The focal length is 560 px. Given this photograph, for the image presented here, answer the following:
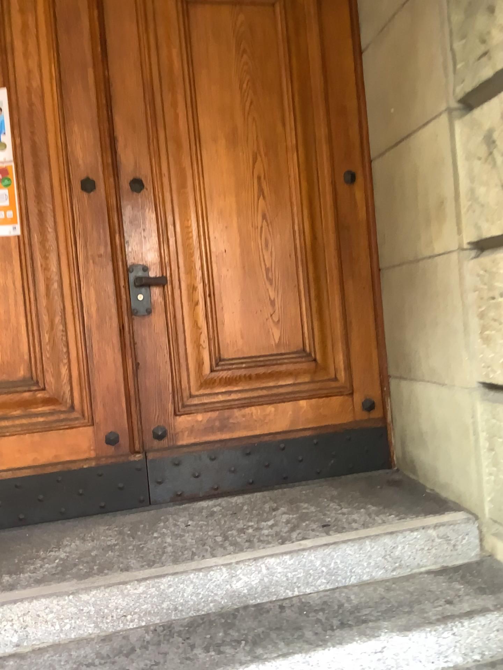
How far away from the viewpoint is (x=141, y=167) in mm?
2447

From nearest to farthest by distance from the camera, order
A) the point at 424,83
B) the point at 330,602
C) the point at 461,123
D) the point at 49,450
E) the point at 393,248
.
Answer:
the point at 330,602 → the point at 461,123 → the point at 424,83 → the point at 49,450 → the point at 393,248

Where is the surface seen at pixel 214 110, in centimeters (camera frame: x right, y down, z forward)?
(-16, -99, 252)

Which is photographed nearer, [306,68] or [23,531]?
[23,531]

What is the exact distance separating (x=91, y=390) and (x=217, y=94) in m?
1.43

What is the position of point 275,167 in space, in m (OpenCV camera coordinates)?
(0.11, -0.74, 2.58)

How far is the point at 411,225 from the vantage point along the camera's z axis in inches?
92.0

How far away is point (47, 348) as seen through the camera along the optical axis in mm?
2352

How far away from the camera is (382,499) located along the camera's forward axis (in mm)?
2252

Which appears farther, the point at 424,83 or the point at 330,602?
the point at 424,83

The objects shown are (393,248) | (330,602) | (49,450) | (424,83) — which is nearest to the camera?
(330,602)

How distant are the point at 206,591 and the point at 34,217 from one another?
5.30ft

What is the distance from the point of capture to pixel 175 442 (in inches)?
97.6

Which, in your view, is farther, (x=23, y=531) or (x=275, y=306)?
(x=275, y=306)

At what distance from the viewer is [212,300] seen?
2520 mm

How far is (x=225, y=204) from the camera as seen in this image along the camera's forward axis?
8.30 feet

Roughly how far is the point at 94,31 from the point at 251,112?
75cm

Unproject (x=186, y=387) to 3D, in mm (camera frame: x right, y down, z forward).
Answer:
(-288, 267, 2492)

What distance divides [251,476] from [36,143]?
1.72 meters

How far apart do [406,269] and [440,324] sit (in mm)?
347

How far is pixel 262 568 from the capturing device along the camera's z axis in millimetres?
1872

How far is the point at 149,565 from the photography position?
1.86m

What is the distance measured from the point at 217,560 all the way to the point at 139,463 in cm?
70
